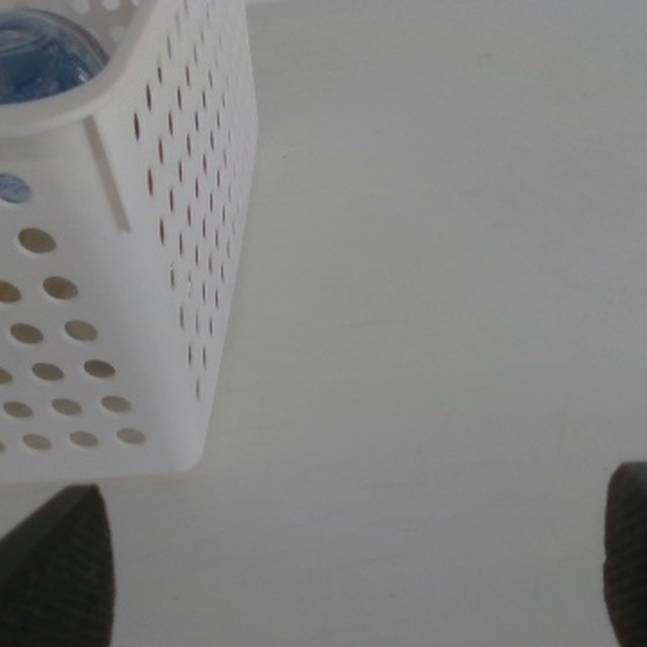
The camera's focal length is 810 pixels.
To grasp the bottle near x=18, y=54, the jaws have to slide left.
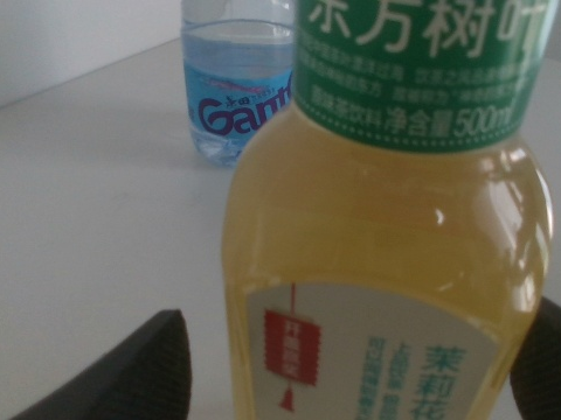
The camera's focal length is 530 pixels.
To grasp the bottle near x=387, y=233, the jaws have to slide right.
